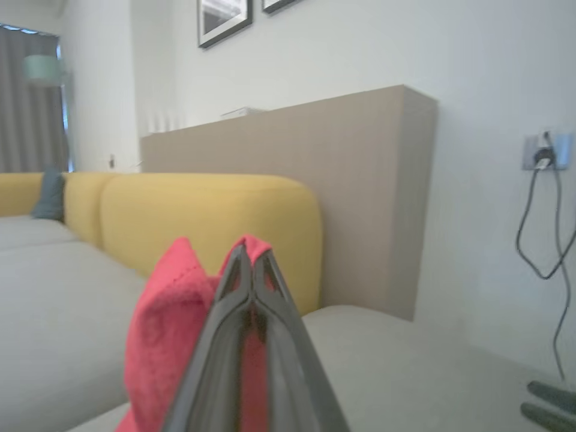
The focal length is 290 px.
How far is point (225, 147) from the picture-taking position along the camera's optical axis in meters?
1.147

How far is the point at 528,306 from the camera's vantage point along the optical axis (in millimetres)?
791

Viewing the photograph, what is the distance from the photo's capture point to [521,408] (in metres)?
0.418

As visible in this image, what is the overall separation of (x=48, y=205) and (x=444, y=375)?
7.911ft

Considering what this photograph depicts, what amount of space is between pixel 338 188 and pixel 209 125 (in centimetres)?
67.3

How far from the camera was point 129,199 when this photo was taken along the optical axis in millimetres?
1089

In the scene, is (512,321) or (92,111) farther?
(92,111)

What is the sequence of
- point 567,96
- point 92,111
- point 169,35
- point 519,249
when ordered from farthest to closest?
point 92,111 > point 169,35 > point 519,249 > point 567,96

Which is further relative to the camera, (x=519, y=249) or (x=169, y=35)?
(x=169, y=35)

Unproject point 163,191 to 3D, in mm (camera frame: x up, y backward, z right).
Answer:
(81, -918, -406)

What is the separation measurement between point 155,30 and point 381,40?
1.402 m

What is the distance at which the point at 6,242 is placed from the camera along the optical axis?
119.5 centimetres

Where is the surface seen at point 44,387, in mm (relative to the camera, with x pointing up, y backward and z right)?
(-283, -411, -400)

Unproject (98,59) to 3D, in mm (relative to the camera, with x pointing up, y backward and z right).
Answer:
(1163, -2004, -1386)

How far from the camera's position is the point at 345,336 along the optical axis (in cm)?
57.5

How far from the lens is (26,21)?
8.577 feet

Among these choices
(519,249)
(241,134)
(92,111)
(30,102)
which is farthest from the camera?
(30,102)

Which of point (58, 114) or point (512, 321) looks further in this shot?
point (58, 114)

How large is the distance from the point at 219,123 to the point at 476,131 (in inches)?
33.71

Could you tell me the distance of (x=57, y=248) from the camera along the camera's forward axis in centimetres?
115.2

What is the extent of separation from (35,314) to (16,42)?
11.531 ft

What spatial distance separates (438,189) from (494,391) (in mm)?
585

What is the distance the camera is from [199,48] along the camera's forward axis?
5.289ft
